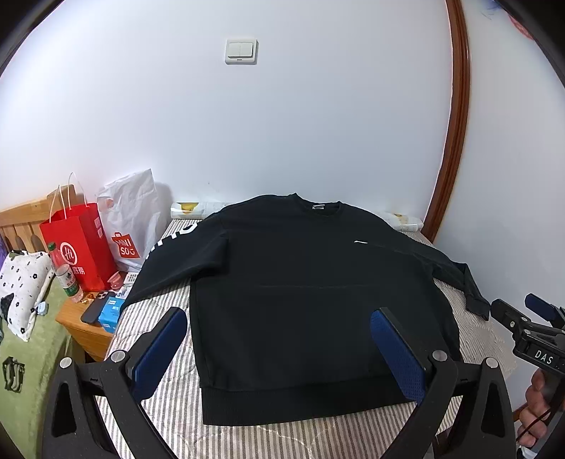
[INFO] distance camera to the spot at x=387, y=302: 39 centimeters
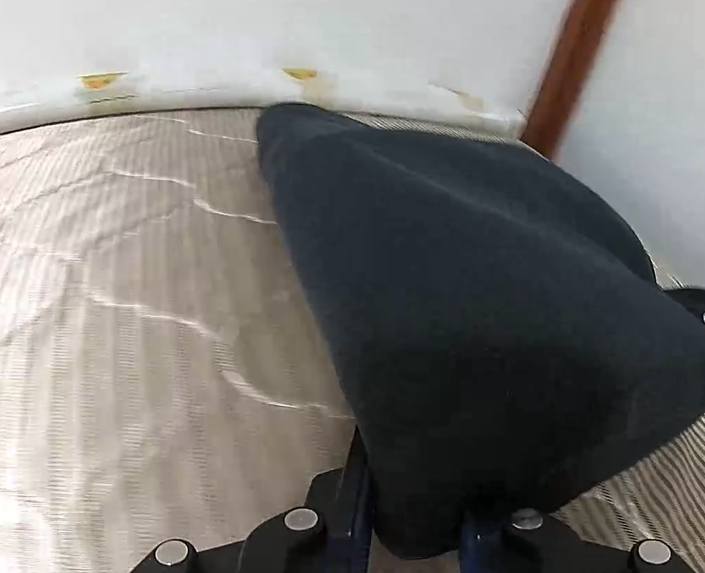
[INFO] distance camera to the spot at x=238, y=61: 47 centimeters
